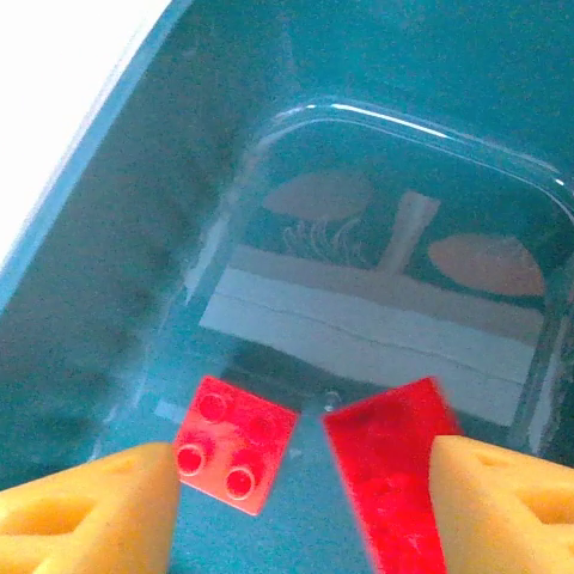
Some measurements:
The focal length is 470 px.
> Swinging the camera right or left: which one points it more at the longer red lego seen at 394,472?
Right.
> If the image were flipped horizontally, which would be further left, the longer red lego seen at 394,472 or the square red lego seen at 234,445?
The longer red lego.
